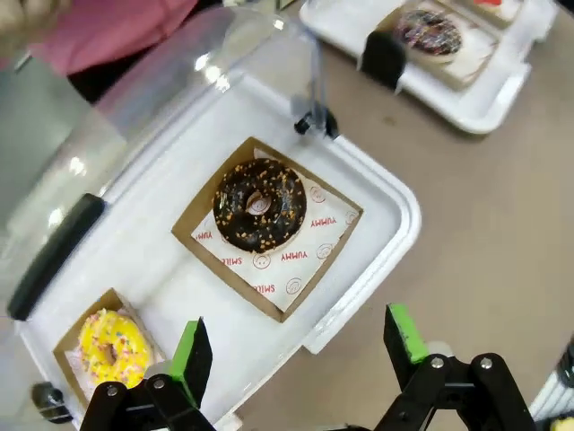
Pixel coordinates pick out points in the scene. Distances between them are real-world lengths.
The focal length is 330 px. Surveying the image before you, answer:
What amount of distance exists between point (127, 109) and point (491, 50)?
1.503 ft

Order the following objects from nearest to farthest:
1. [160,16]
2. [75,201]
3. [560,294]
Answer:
[75,201]
[560,294]
[160,16]

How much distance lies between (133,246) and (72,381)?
0.18 meters

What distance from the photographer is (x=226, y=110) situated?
0.38m

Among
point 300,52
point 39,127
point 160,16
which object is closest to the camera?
point 300,52

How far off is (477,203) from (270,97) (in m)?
0.26

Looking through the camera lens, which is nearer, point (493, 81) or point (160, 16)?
point (493, 81)

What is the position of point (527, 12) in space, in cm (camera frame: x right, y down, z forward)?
(44.4, -38.1, 38.3)

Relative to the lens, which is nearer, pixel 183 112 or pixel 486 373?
pixel 486 373

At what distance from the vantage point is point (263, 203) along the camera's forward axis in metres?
0.33

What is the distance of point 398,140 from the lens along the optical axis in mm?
348

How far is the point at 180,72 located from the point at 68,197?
0.10 meters

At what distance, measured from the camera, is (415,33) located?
0.34 m

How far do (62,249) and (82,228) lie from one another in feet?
0.06

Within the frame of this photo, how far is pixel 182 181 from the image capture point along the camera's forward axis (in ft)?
1.17

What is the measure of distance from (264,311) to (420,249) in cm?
16.9

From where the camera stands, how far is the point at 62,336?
1.058ft

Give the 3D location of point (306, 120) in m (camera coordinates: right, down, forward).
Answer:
(0.019, -0.096, 0.305)

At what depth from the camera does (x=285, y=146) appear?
354 millimetres

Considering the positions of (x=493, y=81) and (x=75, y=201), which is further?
(x=493, y=81)

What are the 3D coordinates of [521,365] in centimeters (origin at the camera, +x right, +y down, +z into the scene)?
(26.3, 16.2, 26.8)

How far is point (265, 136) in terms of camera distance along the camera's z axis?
361mm

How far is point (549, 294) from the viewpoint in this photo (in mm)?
283
